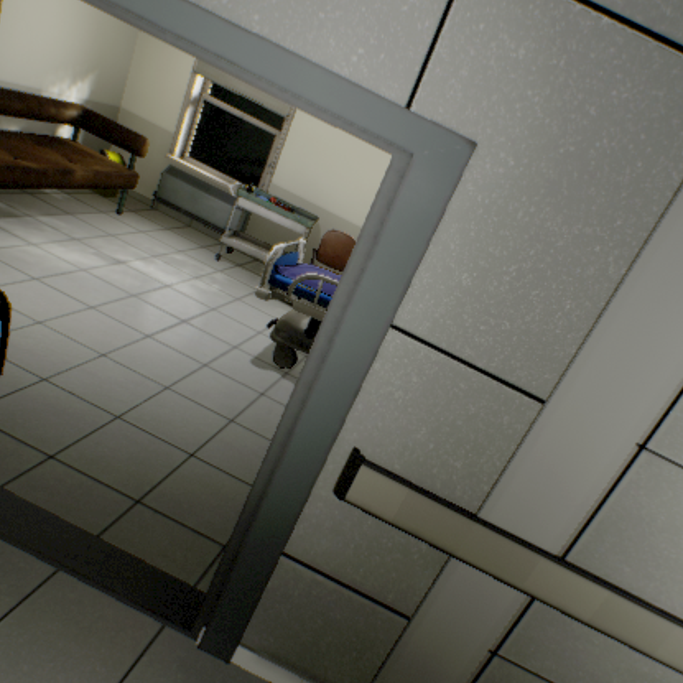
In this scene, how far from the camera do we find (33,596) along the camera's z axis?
221cm

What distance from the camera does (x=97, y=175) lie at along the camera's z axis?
581cm

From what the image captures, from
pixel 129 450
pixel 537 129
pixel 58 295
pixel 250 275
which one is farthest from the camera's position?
pixel 250 275

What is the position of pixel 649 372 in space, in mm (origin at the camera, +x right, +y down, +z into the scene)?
(908, 93, 1443)

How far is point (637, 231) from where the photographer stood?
1.38 m

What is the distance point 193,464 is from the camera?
10.5 ft

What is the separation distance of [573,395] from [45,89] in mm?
6526

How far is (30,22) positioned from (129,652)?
5.86 m

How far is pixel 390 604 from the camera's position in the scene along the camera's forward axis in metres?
1.96

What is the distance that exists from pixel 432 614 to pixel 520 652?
0.36m

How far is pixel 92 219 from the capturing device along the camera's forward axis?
6131mm

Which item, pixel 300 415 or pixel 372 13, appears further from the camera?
pixel 300 415

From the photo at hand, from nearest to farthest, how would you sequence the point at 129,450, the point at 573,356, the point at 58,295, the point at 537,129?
the point at 537,129
the point at 573,356
the point at 129,450
the point at 58,295

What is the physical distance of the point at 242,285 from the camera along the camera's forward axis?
20.1 ft

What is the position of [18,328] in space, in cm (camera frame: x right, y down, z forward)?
(-210, -8, 380)

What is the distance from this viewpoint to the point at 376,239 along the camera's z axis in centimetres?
159

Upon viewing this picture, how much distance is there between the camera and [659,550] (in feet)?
5.25

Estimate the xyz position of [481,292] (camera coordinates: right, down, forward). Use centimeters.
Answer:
(43, -15, 155)

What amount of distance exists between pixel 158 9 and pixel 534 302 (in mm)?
1355

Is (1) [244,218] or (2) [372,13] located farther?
(1) [244,218]

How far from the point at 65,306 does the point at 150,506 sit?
2.12 m

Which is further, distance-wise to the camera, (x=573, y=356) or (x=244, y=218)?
(x=244, y=218)

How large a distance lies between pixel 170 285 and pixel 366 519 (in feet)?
13.3
